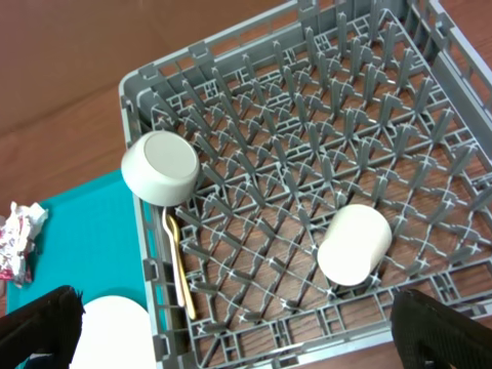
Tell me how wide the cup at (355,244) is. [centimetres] The width across the cup at (355,244) works out to 6.8 cm.
